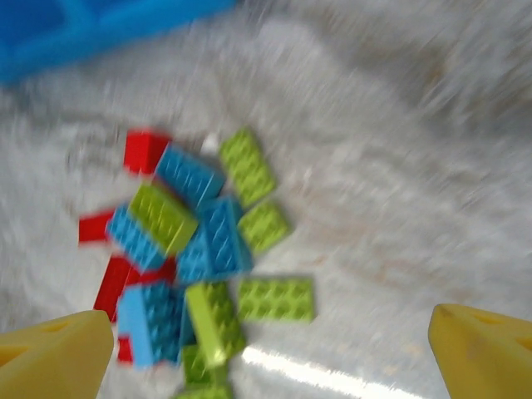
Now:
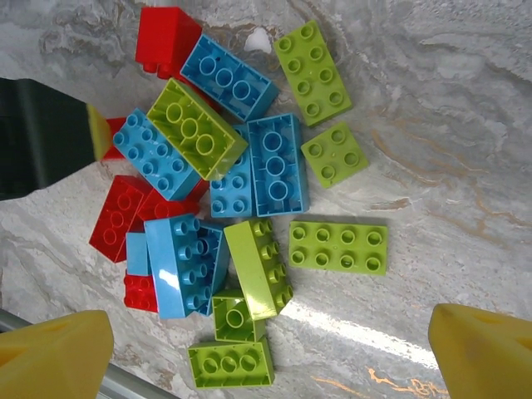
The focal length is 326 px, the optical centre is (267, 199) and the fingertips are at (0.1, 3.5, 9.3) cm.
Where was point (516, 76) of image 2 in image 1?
[389, 152]
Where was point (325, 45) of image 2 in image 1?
[253, 143]
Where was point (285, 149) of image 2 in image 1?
[228, 224]
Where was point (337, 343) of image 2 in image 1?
[286, 385]
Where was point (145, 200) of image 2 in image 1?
[131, 272]
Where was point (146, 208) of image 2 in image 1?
[132, 278]
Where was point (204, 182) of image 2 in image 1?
[174, 254]
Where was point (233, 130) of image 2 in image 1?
[189, 213]
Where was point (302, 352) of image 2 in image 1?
[259, 395]
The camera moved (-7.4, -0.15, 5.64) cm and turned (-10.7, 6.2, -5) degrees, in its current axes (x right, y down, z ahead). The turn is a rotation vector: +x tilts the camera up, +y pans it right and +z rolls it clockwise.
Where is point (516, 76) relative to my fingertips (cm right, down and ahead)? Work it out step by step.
Match in image 1: (389, 152)
Lens distortion: small
Corrected for the turn = (389, 152) rotated by (10.7, -6.2, 5) degrees = (361, 100)
Shift in x = 361 - 516 = -155 px
Pixels from centre = 361 - 267 = 94 px
Depth = (focal length × move right - pixels from centre × move ahead) / shift = (326 × (-7.4) - 94 × 5.64) / (-155) = (-2412.4 - 530.16) / (-155) = -2942.56 / (-155) = 19.0 cm
Right of the camera ≈ 14.7 cm
Down from the camera ≈ -7.3 cm
From the fingertips = (right, down, depth) - fingertips = (14.7, -7.3, 19.0) - (0.1, 3.5, 9.3) = (14.6, -10.8, 9.7) cm
Between the fingers? no
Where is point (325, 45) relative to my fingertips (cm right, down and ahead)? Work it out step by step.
Match in image 1: (253, 143)
Lens distortion: small
Corrected for the turn = (253, 143) rotated by (10.7, -6.2, 5) degrees = (224, 74)
Shift in x = 224 - 325 = -101 px
Pixels from centre = 224 - 267 = -43 px
Depth = (focal length × move right - pixels from centre × move ahead) / shift = (326 × (-7.4) - (-43) × 5.64) / (-101) = (-2412.4 - (-242.52)) / (-101) = -2169.88 / (-101) = 21.5 cm
Right of the camera ≈ 3.9 cm
Down from the camera ≈ -10.3 cm
From the fingertips = (right, down, depth) - fingertips = (3.9, -10.3, 21.5) - (0.1, 3.5, 9.3) = (3.8, -13.8, 12.2) cm
Between the fingers? no
